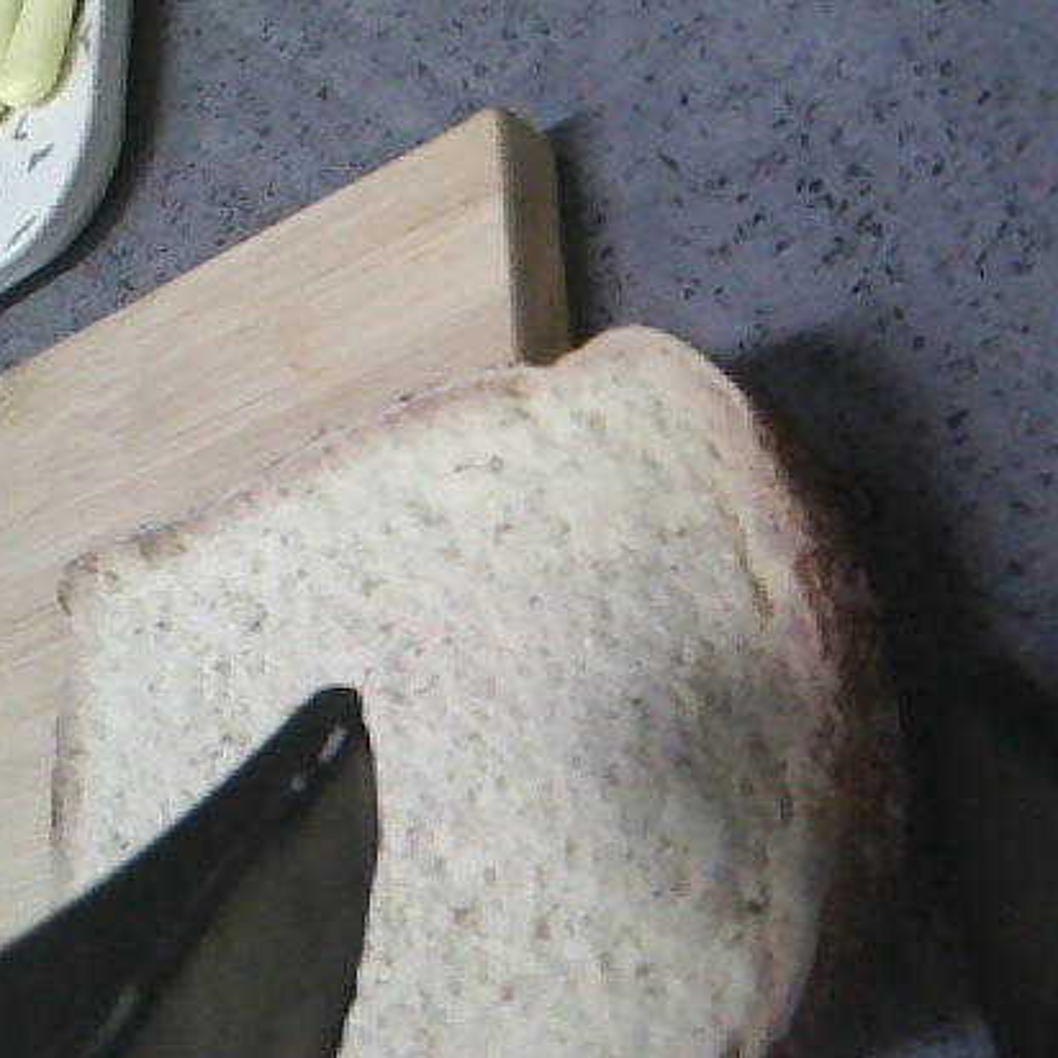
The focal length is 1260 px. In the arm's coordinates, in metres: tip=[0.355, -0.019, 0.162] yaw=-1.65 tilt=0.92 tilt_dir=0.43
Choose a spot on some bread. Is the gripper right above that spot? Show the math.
Bread: pixel (566, 571)
Going straight down, the gripper lands at: (810, 795)
Offset right in the image ≈ -0.032 m
Offset up in the image ≈ 0.031 m
Image right, in the arm's axes = (cos(yaw), sin(yaw)) = (cos(-1.65), sin(-1.65)) = (-0.079, -0.997)
Image up, in the arm's axes = (-sin(yaw), cos(yaw)) = (0.997, -0.079)
Move = offset right · image right + offset up · image up = -0.032 · (-0.079, -0.997) + 0.031 · (0.997, -0.079) = (0.033, 0.029) m
Target = tip + move = (0.355, -0.019) + (0.033, 0.029) = (0.388, 0.010) m
Distance to move = √(0.033² + 0.029²) = 0.044 m
Lined up (within 0.02 m)? 0.044 ≥ 0.02, so no
